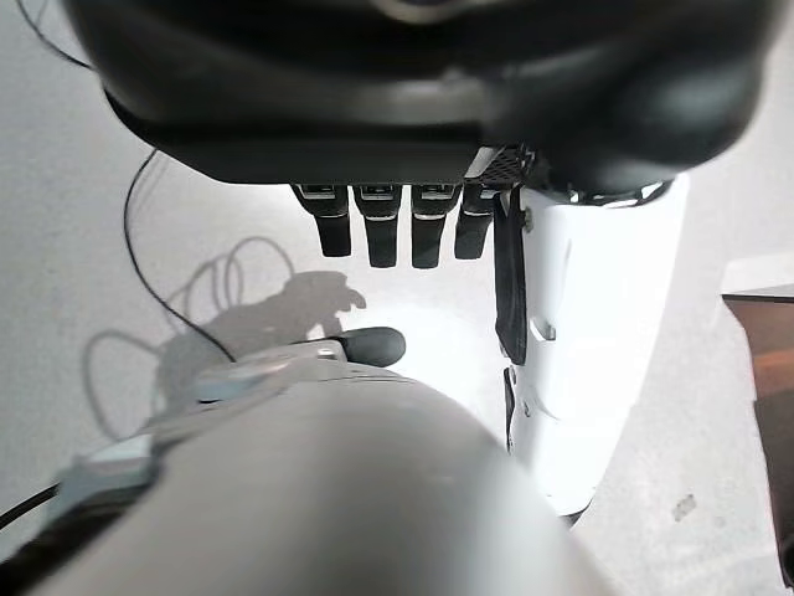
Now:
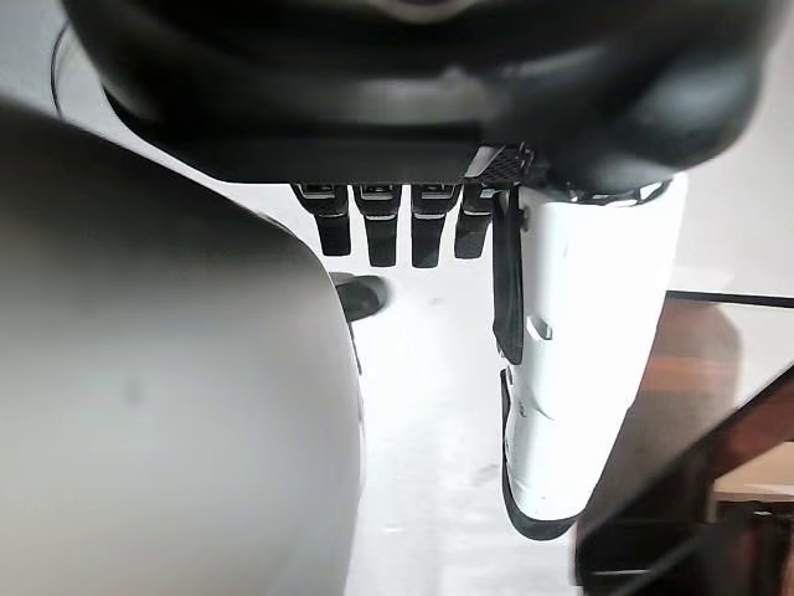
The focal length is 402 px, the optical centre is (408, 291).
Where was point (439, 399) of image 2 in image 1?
[628, 439]
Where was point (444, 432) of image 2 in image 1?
[641, 471]
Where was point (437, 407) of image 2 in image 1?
[628, 448]
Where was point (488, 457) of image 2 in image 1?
[686, 484]
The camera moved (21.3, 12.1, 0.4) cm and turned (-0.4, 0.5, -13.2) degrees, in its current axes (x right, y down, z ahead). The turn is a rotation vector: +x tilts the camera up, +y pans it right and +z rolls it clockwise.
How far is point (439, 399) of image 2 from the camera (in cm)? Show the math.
Same point in image 1: (628, 439)
Lens distortion: small
Corrected for the turn = (628, 439) rotated by (0.4, -0.5, 13.2) degrees = (584, 481)
Disparity in x = 584 - 439 = 145 px
Pixels from centre = 584 - 408 = 176 px
Depth = (focal length * move right - pixels from centre * move ahead) / disparity = (402 * 21.3 - 176 * 0.4) / 145 = (8562.6 - 70.4) / 145 = 8492.2 / 145 = 58.6 cm
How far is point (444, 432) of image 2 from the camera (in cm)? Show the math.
Same point in image 1: (641, 471)
Lens distortion: small
Corrected for the turn = (641, 471) rotated by (0.4, -0.5, 13.2) degrees = (589, 514)
Disparity in x = 589 - 444 = 145 px
Pixels from centre = 589 - 408 = 181 px
Depth = (focal length * move right - pixels from centre * move ahead) / disparity = (402 * 21.3 - 181 * 0.4) / 145 = (8562.6 - 72.4) / 145 = 8490.2 / 145 = 58.6 cm
